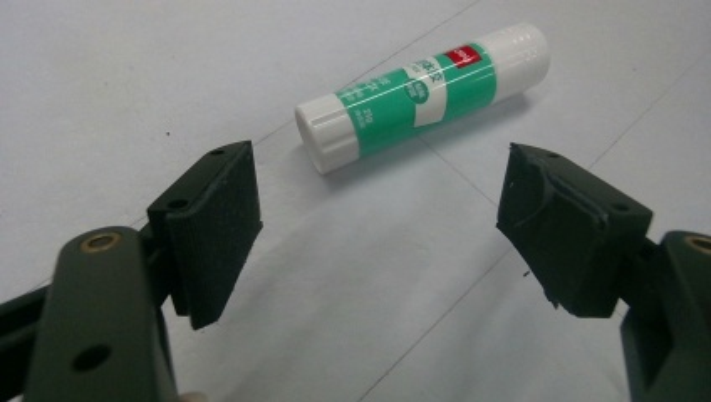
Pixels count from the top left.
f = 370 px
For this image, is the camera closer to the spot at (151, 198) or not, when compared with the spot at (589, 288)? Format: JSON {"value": false}
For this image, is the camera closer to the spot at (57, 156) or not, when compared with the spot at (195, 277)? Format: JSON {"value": false}
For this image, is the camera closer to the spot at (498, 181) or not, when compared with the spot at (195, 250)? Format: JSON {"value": false}
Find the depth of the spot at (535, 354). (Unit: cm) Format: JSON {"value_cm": 11.1}
